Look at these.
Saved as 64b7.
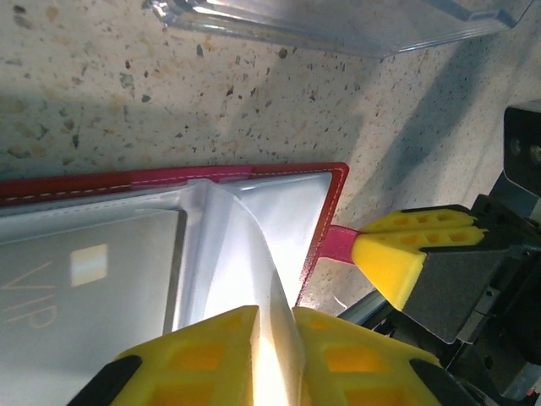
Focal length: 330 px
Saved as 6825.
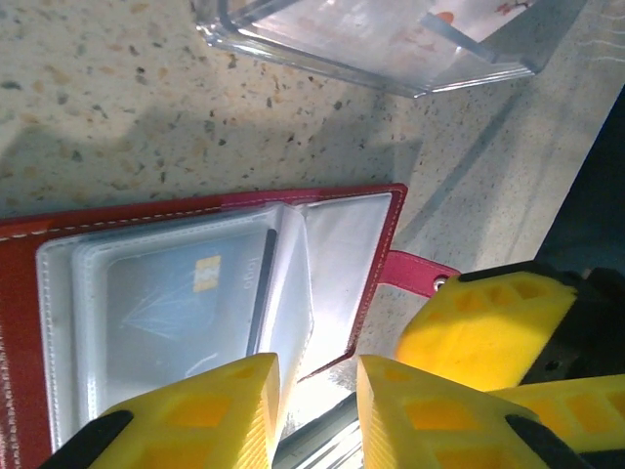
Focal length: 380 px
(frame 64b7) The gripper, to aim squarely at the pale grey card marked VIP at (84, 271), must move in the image up.
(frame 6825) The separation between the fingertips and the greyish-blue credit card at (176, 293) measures 43mm.
